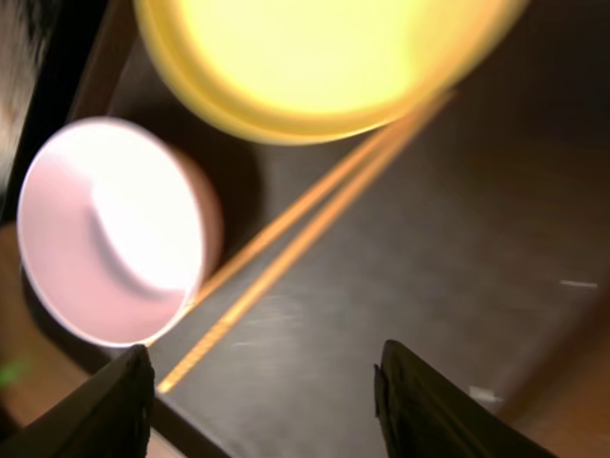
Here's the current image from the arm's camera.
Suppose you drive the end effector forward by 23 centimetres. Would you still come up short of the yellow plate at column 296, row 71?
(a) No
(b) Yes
a
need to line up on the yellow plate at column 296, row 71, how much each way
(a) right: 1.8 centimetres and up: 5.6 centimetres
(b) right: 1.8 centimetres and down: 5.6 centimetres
a
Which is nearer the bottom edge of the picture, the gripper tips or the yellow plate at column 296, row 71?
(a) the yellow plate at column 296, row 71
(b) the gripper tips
b
